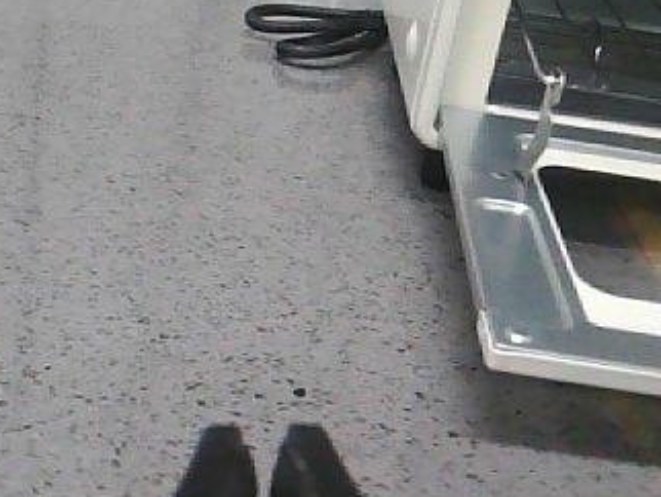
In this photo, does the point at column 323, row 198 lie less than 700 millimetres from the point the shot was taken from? Yep.
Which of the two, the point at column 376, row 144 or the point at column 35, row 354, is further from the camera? The point at column 376, row 144.
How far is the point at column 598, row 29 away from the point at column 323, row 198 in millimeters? 219 millimetres.
